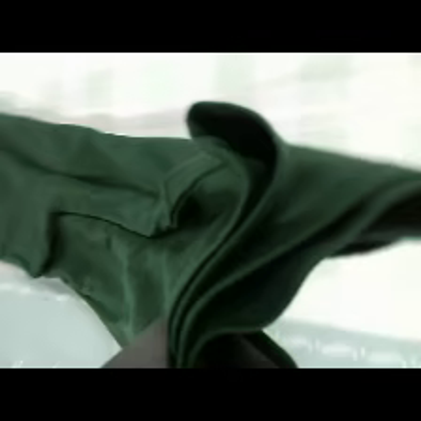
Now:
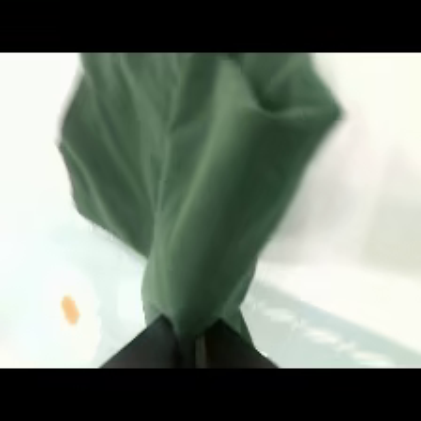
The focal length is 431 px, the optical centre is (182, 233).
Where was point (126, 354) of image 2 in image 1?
on the gripper
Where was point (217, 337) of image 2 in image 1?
on the gripper
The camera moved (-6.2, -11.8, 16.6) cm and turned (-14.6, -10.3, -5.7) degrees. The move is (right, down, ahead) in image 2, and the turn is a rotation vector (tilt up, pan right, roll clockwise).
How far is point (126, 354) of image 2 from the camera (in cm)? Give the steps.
Same point in image 1: it moves with the camera, so can't triangulate
Depth ≈ 14.0 cm
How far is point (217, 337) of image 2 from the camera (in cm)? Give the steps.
Same point in image 1: it moves with the camera, so can't triangulate
Depth ≈ 15.5 cm
